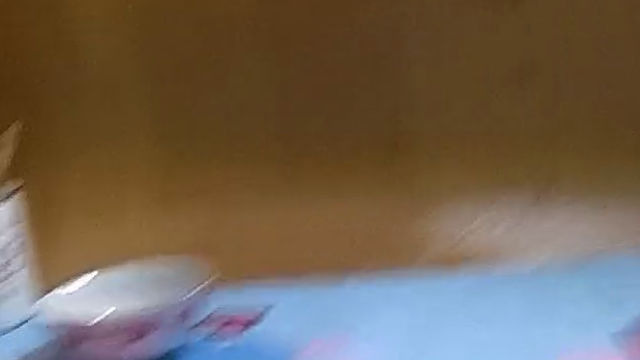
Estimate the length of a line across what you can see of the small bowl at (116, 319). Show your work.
Real size: about 7.9 cm
Edges: (55, 332), (207, 299)
Apparent size = sqrt((207 - 55)^2 + (332 - 299)^2) = 156 px
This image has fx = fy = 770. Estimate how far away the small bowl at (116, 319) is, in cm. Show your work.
Distance from the camera = focal length * real size / apparent size = 770 * 7.9 / 156 = 39.0 cm
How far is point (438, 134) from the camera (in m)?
0.52
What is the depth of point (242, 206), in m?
0.55
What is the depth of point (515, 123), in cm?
50.5
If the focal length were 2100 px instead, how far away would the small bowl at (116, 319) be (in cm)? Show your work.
Distance from the camera = focal length * real size / apparent size = 2100 * 7.9 / 156 = 106.3 cm
